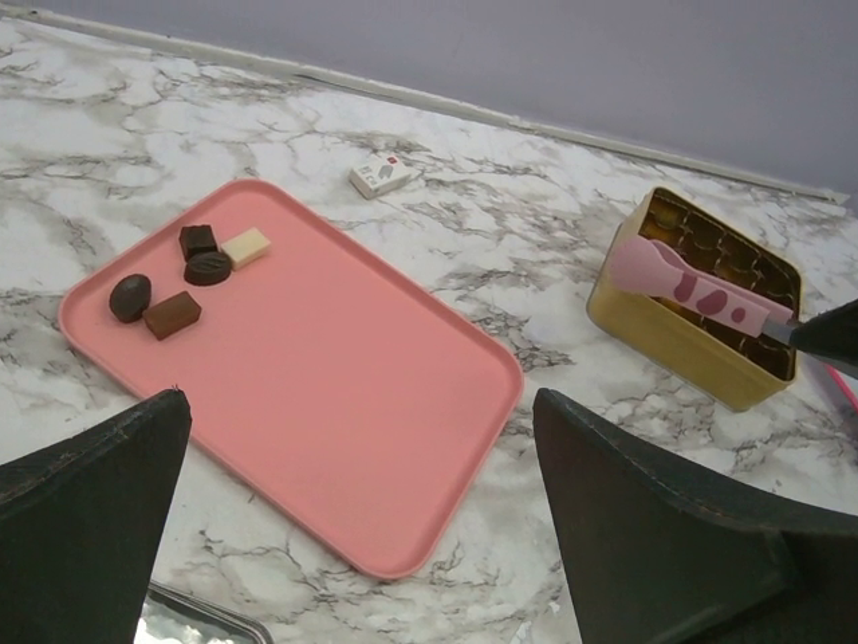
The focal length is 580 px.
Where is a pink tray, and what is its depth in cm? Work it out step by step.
Location: (351, 389)
Endpoints: (145, 238), (467, 486)
Span in the image = sqrt((467 - 145)^2 + (486 - 238)^2) = 406 px
True span: about 31.0 cm
Depth = focal length * true span / span in the image = 580 * 31.0 / 406 = 44.3 cm
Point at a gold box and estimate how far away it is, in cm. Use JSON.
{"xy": [735, 365], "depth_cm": 51.1}
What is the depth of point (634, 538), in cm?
9.1
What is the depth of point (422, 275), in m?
0.526
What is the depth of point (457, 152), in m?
0.644
